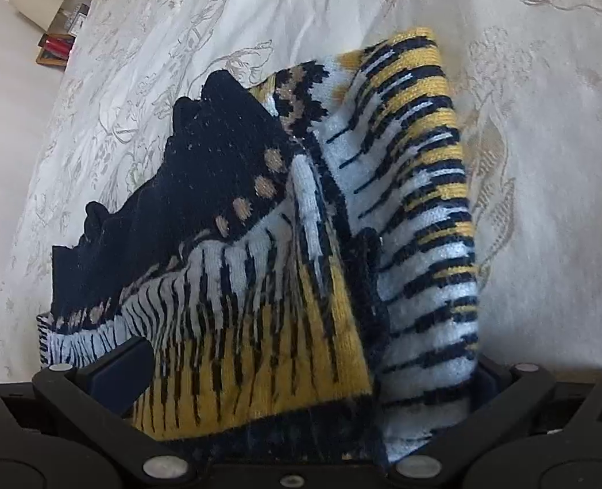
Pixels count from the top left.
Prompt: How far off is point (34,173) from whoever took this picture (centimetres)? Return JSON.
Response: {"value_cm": 72.1}

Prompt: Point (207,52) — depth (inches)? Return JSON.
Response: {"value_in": 10.5}

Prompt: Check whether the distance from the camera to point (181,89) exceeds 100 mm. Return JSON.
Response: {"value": true}

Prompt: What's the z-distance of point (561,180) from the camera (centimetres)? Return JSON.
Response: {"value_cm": 9.5}

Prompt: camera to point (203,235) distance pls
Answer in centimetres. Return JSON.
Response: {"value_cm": 19.6}

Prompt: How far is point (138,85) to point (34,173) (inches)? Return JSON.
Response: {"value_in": 19.6}

